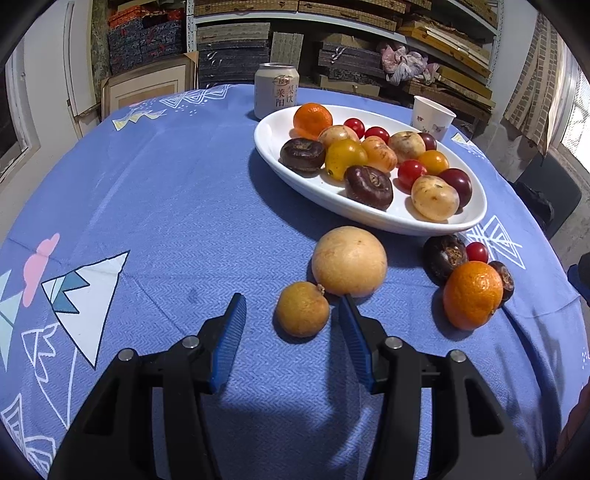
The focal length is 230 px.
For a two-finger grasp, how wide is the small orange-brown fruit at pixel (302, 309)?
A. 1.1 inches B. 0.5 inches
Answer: A
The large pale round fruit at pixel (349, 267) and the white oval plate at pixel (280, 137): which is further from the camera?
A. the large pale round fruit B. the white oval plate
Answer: B
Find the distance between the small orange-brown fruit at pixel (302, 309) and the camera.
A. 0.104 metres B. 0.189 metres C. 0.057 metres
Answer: A
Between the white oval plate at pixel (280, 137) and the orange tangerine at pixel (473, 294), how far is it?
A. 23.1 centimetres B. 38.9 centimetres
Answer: A
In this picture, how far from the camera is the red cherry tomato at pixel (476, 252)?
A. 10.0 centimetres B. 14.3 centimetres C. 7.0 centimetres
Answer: B
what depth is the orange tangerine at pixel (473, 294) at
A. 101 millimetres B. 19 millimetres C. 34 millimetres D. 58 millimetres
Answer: A
